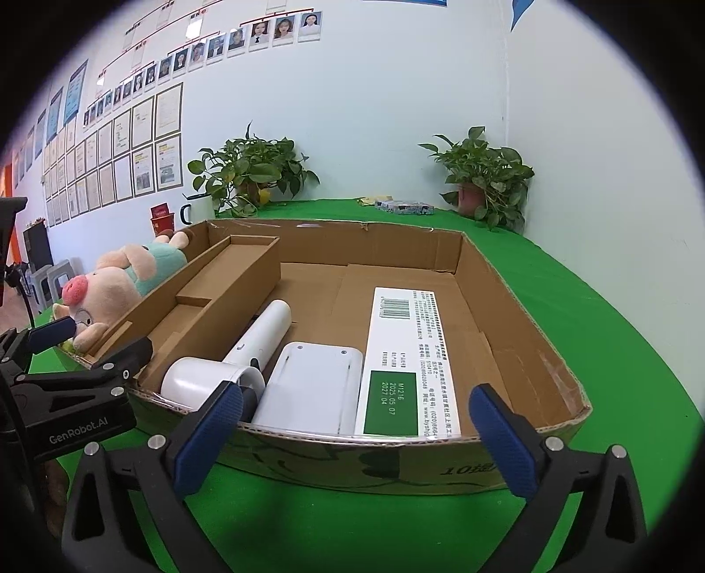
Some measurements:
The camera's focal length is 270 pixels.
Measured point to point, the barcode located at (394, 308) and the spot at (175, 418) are 8.1 inches apart.
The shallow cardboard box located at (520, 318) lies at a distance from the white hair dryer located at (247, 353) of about 8.8 inches.
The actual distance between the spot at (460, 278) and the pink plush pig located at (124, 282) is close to 16.8 inches.
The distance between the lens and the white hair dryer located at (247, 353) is 7.5 inches.
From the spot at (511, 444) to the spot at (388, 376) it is 4.7 inches.
